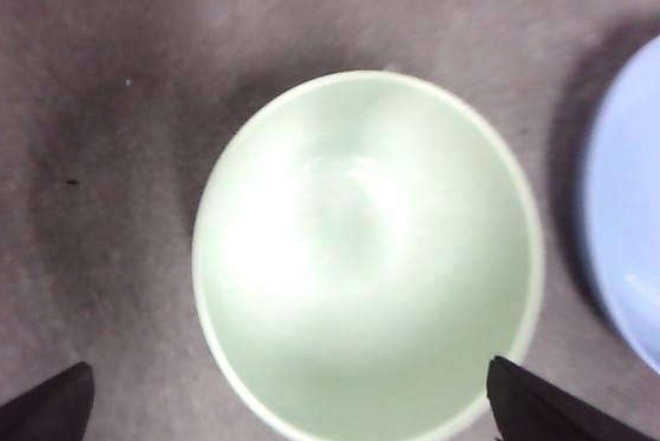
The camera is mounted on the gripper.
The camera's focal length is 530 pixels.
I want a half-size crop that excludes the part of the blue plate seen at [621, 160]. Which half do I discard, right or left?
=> Right
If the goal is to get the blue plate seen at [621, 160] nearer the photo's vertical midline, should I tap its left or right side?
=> Right
